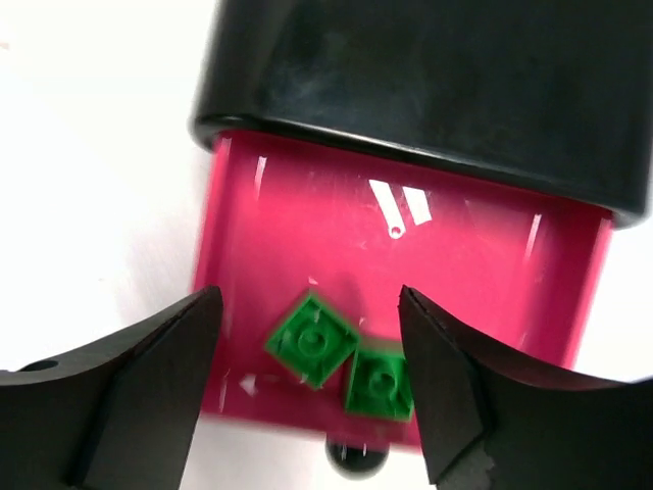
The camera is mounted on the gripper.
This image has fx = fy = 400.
[request] How far do the arm's fingertips sit from the green lego at (313, 341)? Report lengths in inches.
[reply] 1.8 in.
